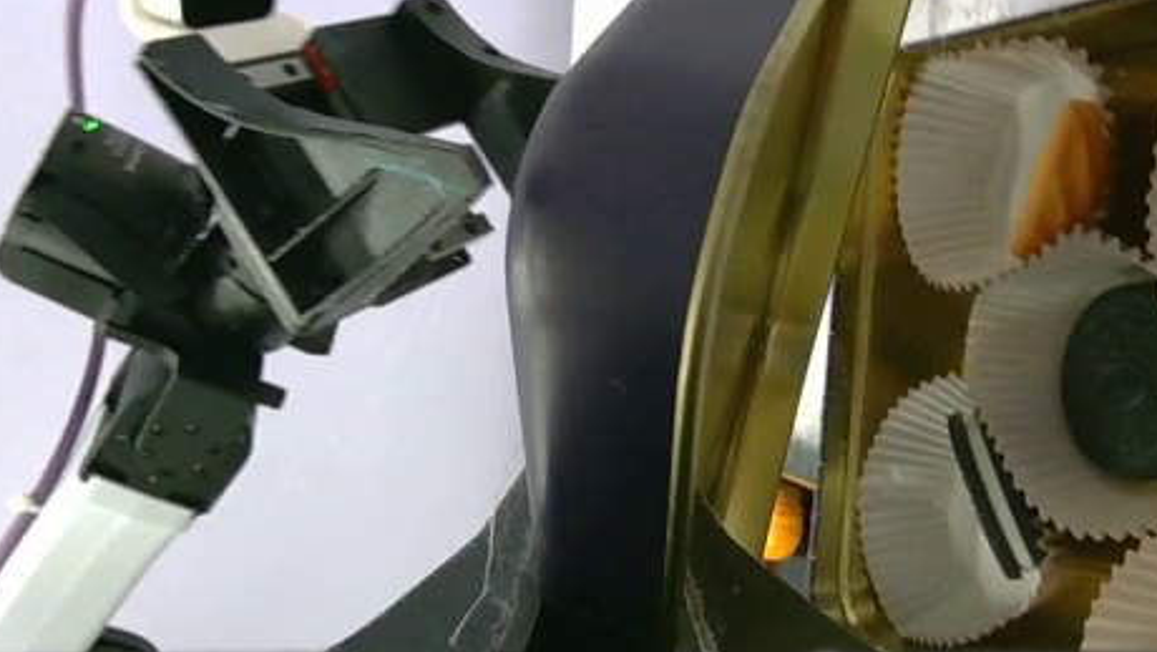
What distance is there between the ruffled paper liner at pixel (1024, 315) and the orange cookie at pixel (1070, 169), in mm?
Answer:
About 39 mm apart.
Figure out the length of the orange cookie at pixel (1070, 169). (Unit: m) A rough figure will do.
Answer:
Best guess, 0.04 m.
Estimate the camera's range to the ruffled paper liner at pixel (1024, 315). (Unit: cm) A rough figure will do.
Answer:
26 cm.
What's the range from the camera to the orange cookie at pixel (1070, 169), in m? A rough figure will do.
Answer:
About 0.24 m from the camera.
